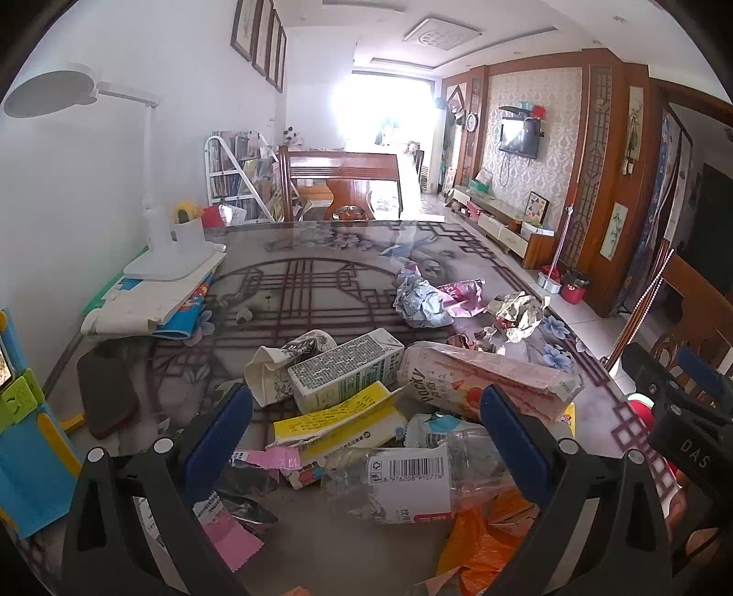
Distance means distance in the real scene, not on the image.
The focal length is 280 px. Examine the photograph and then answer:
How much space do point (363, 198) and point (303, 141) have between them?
303.1cm

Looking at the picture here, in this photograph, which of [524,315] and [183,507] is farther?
[524,315]

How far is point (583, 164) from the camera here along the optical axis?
167.6 cm

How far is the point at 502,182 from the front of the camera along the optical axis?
303.8 centimetres

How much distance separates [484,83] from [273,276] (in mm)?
4287

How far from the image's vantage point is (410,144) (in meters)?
4.462

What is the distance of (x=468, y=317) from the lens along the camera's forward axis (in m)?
0.410

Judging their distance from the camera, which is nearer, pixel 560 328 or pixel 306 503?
pixel 306 503

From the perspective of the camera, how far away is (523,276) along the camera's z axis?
2.222m

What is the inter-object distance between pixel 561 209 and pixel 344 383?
2.890 m

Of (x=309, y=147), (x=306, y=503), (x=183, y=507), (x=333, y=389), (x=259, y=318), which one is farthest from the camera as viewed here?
(x=309, y=147)

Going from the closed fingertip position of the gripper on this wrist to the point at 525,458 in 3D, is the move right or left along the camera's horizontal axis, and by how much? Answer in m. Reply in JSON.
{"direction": "right", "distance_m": 0.048}

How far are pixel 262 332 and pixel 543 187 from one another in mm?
3108

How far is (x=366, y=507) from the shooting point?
15.0 cm

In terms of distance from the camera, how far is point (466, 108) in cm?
337.8

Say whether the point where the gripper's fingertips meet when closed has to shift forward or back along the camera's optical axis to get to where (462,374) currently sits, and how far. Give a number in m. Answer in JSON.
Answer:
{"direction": "forward", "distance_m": 0.078}

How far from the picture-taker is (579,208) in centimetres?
185.2

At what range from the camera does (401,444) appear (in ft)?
0.781

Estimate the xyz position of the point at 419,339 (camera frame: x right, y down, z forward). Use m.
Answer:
(0.069, 0.040, 0.364)

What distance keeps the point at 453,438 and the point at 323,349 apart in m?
0.150

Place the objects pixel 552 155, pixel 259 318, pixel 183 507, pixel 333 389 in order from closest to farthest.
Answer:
pixel 183 507
pixel 333 389
pixel 259 318
pixel 552 155

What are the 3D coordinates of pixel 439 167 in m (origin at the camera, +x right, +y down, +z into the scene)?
(1.283, -2.512, 4.460)

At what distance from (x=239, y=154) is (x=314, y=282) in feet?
3.558

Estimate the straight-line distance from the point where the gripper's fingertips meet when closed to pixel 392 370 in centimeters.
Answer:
15.1

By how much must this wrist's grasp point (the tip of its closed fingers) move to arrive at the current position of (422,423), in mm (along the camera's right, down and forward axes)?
(46, 59, 85)

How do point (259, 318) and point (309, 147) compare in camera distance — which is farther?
point (309, 147)

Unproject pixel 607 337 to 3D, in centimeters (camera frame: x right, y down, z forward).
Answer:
(183.3, 21.4, 156.2)
